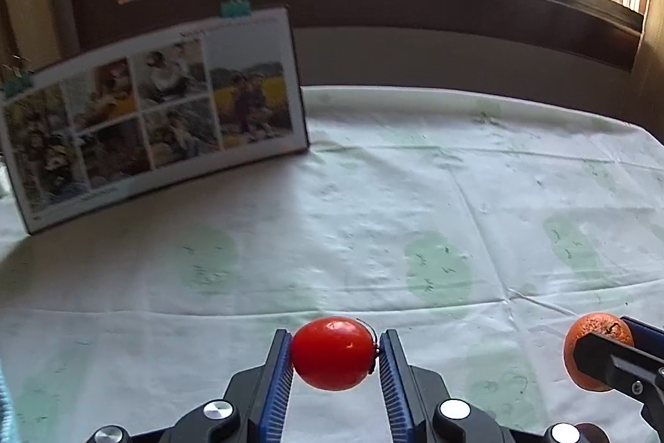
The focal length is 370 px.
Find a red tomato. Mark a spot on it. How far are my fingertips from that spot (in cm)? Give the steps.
Where the fingertips would meet: at (333, 346), depth ≈ 13.1 cm
Red tomato: at (333, 353), depth ≈ 10.8 cm
Forward = object depth − fingertip depth = 10.8 − 13.1 = -2.3 cm
Right of the fingertips ≈ 0.0 cm
Down from the fingertips ≈ -0.4 cm
Distance = √(forward² + right² + down²) = √((-2.3)² + 0.0² + (-0.4)²) = 2.3 cm
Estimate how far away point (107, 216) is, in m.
0.280
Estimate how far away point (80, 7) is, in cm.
49.2
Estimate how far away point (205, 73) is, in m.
0.280
